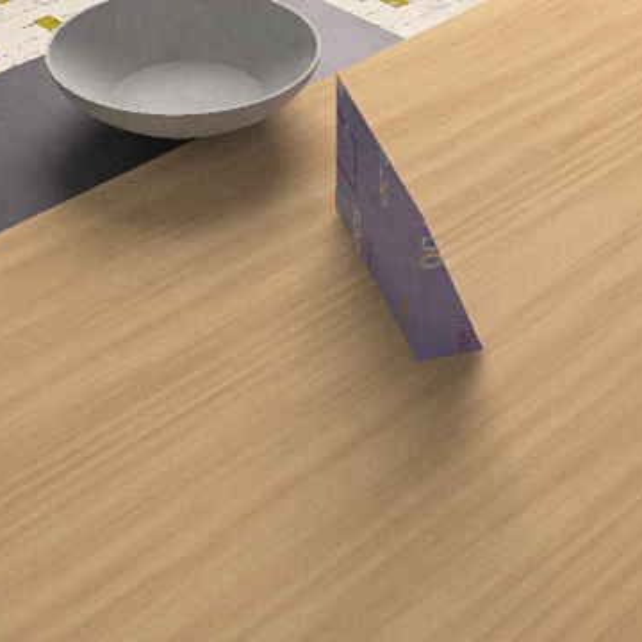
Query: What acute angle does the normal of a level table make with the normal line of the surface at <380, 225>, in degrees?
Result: about 90°
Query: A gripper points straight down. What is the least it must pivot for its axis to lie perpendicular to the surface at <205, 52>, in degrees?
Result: about 29°
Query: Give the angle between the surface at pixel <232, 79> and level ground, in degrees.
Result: about 0°
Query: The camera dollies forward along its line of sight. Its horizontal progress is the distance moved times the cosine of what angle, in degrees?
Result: about 37°
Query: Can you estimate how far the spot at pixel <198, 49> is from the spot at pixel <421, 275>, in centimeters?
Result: about 27 centimeters
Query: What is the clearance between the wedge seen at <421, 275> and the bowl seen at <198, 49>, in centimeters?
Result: about 5 centimeters
